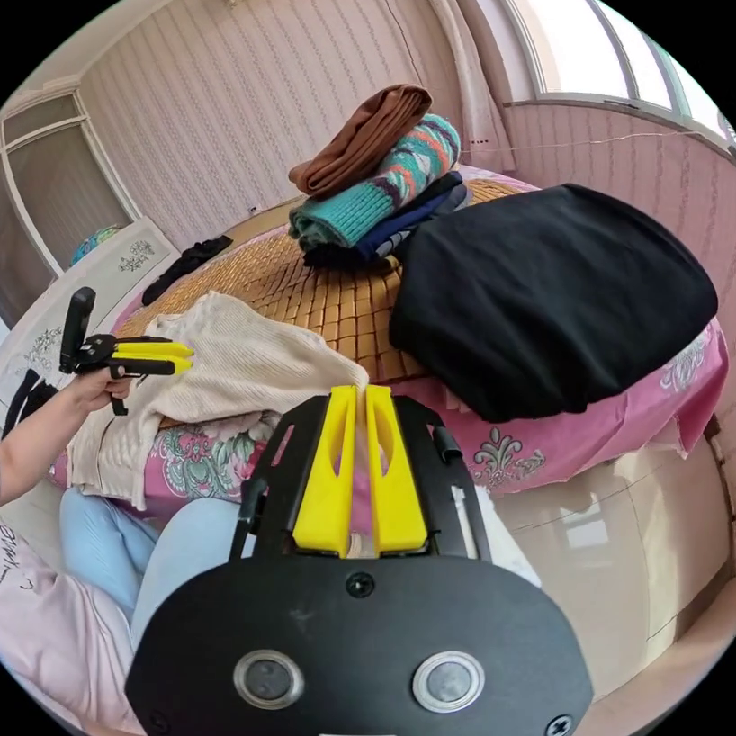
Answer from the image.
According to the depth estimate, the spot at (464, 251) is 9.6 inches from the camera.
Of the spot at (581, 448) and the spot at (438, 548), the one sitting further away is the spot at (581, 448).
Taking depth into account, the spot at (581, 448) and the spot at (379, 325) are 11.4 inches apart.
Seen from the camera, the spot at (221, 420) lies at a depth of 12.0 inches.
